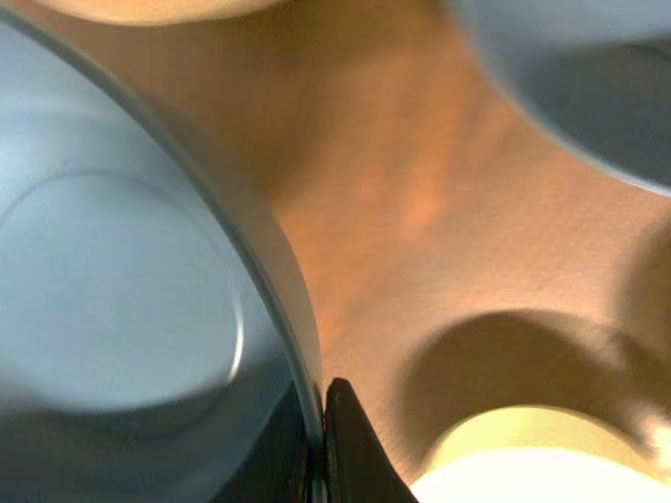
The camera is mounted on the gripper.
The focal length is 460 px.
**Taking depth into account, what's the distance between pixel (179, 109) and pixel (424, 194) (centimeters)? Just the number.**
12.5

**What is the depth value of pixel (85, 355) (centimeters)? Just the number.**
13.2

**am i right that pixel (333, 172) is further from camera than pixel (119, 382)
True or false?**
True.

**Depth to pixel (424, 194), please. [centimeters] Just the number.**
19.2

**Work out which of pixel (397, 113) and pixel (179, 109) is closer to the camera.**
pixel (397, 113)

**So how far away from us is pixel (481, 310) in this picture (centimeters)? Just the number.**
19.9

